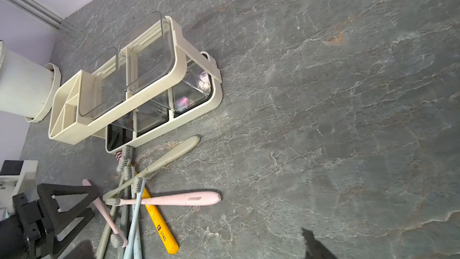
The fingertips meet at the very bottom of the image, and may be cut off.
Is the pink toothbrush at (105, 217) beyond where the jaws end up after a 20 inches advance along their pointing direction?
Answer:
No.
How much left-right adjustment before the fingers are lined up with the pink toothbrush at (105, 217)?
Answer:
Left by 5.7 inches.
